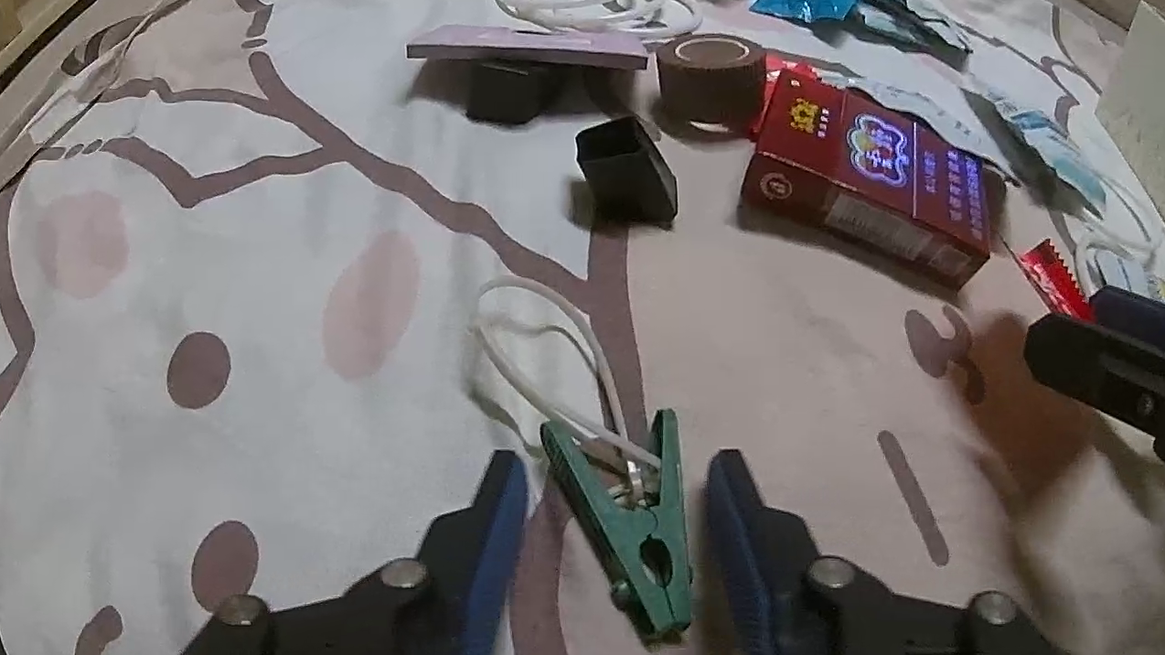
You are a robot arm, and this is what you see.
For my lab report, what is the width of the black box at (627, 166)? The black box at (627, 166) measures 2.5 centimetres across.
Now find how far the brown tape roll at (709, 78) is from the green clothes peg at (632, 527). A straight line from the green clothes peg at (632, 527) to the brown tape roll at (709, 78) would be 15.7 centimetres long.
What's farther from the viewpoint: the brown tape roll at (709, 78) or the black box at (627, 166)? Of the brown tape roll at (709, 78) and the black box at (627, 166), the more remote from the camera is the brown tape roll.
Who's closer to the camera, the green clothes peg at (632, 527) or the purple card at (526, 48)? Of the green clothes peg at (632, 527) and the purple card at (526, 48), nearest the camera position is the green clothes peg.
